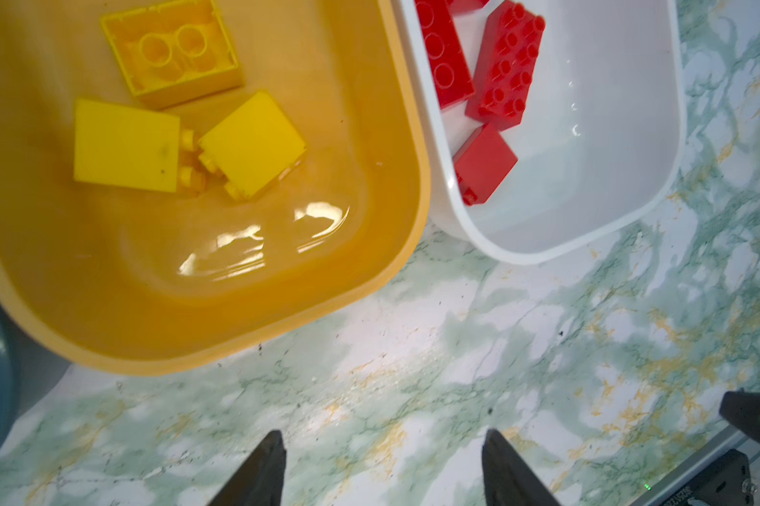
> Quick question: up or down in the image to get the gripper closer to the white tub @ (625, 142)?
up
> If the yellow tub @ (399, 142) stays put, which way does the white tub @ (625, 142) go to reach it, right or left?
left
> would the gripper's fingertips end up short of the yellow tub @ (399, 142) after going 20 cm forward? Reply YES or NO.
NO
